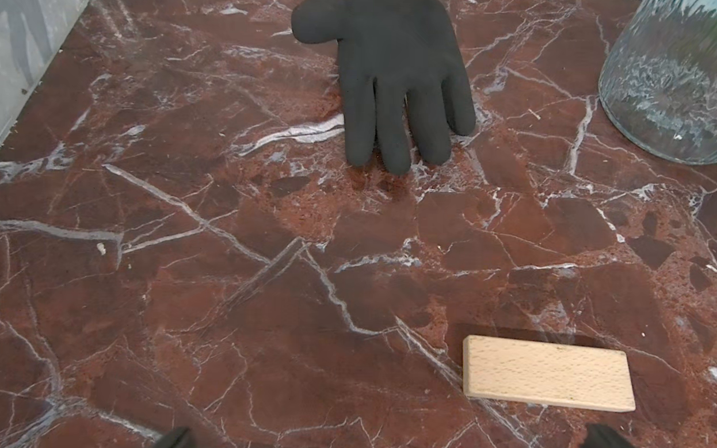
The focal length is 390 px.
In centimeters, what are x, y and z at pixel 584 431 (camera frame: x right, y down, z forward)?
(12.5, 10.7, 20.3)

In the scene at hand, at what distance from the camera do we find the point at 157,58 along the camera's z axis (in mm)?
337

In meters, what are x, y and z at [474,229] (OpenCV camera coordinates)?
(0.080, 0.004, 0.259)

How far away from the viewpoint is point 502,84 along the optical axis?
1.050 feet

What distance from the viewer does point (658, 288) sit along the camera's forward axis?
0.237m

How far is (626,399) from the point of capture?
195mm

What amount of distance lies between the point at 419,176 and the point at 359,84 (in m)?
0.080

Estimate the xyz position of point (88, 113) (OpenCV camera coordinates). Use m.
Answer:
(-0.202, -0.078, 0.311)

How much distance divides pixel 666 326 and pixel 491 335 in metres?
0.111

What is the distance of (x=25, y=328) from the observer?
238mm

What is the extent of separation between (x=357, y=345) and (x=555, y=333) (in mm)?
121

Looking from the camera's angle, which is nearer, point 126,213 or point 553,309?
point 553,309

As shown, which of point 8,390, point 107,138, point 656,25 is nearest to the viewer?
point 8,390

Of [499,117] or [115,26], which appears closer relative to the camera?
[499,117]

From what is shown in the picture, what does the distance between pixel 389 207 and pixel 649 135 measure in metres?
0.208

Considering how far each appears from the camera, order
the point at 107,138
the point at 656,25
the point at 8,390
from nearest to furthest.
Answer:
the point at 8,390 < the point at 656,25 < the point at 107,138

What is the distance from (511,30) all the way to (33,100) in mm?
400

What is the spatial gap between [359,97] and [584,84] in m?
0.198

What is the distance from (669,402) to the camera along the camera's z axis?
206 mm

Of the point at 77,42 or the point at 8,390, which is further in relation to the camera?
the point at 77,42

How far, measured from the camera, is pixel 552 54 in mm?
336

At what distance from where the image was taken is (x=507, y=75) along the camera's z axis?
325mm

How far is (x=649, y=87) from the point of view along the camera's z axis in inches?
10.41
